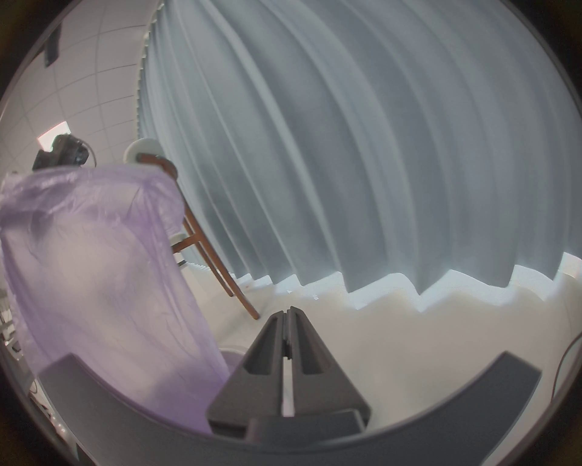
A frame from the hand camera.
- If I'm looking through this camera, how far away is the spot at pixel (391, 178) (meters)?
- 0.289 m.
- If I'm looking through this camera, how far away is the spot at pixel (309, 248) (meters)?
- 0.542 m.
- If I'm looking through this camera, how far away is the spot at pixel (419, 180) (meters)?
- 0.233 m.
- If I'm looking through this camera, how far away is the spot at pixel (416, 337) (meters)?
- 0.245 m.
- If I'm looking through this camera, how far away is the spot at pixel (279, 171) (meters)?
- 0.461 m.
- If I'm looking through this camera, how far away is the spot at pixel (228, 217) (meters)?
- 0.743 m.
